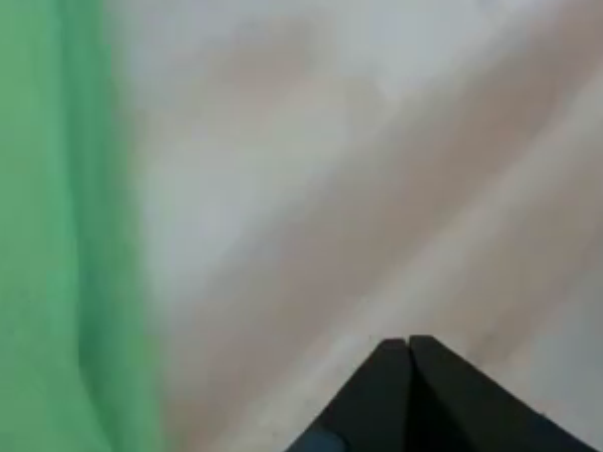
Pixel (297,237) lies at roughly 7.3 in from the camera.
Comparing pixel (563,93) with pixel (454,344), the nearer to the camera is pixel (454,344).
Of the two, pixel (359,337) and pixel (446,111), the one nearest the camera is pixel (359,337).
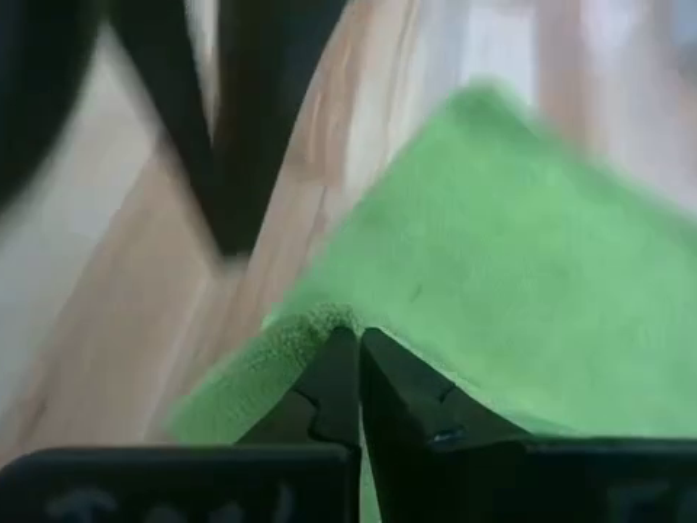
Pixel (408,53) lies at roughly 10.8 in from the camera.
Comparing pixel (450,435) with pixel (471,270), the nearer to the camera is pixel (450,435).
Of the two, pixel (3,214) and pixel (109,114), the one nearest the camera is pixel (3,214).
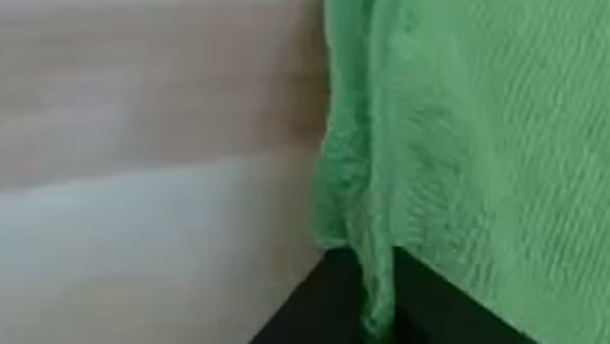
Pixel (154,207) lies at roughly 4.8 in from the camera.
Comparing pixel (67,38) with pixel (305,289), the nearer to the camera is pixel (305,289).
